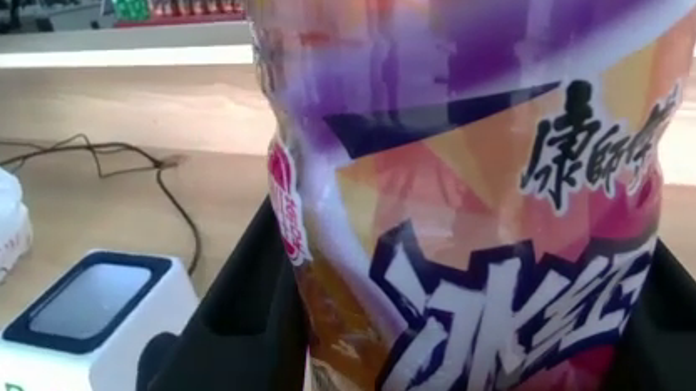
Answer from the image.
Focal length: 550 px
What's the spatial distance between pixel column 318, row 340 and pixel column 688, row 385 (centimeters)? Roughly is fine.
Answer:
5 cm
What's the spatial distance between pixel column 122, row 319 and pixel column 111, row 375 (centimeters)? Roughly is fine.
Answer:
3 cm
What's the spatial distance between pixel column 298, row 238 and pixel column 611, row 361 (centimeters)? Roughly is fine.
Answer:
5 cm
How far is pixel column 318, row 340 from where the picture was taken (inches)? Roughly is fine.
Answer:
3 in
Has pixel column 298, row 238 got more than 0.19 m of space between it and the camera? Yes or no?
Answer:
No
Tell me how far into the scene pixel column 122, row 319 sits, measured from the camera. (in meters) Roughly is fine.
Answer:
0.37 m
